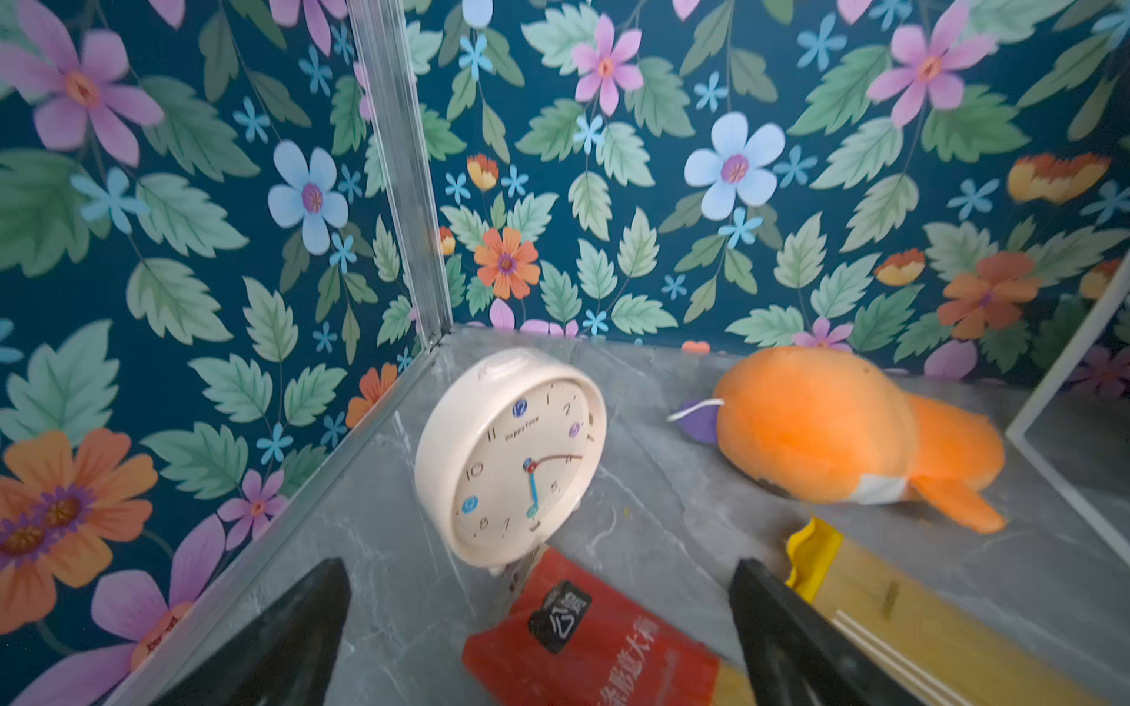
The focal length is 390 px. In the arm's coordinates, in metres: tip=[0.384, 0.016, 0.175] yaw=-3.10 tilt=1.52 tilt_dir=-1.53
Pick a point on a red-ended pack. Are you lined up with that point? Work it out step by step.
Red-ended pack: pixel (587, 648)
Going straight down, the gripper lands: below the picture
Error right in the picture ≈ 0.021 m
Error up in the picture ≈ 0.043 m
Picture right, in the arm's axes = (cos(yaw), sin(yaw)) = (cos(-3.10), sin(-3.10)) = (-0.999, -0.042)
Picture up, in the arm's axes = (-sin(yaw), cos(yaw)) = (0.042, -0.999)
Move = error right * picture right + error up * picture up = 0.021 * (-0.999, -0.042) + 0.043 * (0.042, -0.999) = (-0.019, -0.044) m
Target = tip + move = (0.384, 0.016) + (-0.019, -0.044) = (0.365, -0.028) m
Length of the move = sqrt((-0.019)^2 + (-0.044)^2) = 0.048 m
Lined up (within 0.02 m)? 0.048 >= 0.02, so no
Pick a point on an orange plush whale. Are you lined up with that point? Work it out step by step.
Orange plush whale: pixel (825, 428)
Going straight down, the gripper lands: below the picture
Error right in the picture ≈ 0.172 m
Error up in the picture ≈ 0.127 m
Picture right, in the arm's axes = (cos(yaw), sin(yaw)) = (cos(-3.10), sin(-3.10)) = (-0.999, -0.042)
Picture up, in the arm's axes = (-sin(yaw), cos(yaw)) = (0.042, -0.999)
Move = error right * picture right + error up * picture up = 0.172 * (-0.999, -0.042) + 0.127 * (0.042, -0.999) = (-0.166, -0.134) m
Target = tip + move = (0.384, 0.016) + (-0.166, -0.134) = (0.218, -0.118) m
Length of the move = sqrt((-0.166)^2 + (-0.134)^2) = 0.213 m
Lined up (within 0.02 m)? 0.213 >= 0.02, so no
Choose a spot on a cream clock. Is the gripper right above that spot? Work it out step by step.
Cream clock: pixel (513, 454)
Going straight down, the gripper lands: below the picture
Error right in the picture ≈ -0.016 m
Error up in the picture ≈ 0.120 m
Picture right, in the arm's axes = (cos(yaw), sin(yaw)) = (cos(-3.10), sin(-3.10)) = (-0.999, -0.042)
Picture up, in the arm's axes = (-sin(yaw), cos(yaw)) = (0.042, -0.999)
Move = error right * picture right + error up * picture up = -0.016 * (-0.999, -0.042) + 0.120 * (0.042, -0.999) = (0.021, -0.119) m
Target = tip + move = (0.384, 0.016) + (0.021, -0.119) = (0.405, -0.103) m
Length of the move = sqrt(0.021^2 + (-0.119)^2) = 0.121 m
Lined up (within 0.02 m)? 0.121 >= 0.02, so no
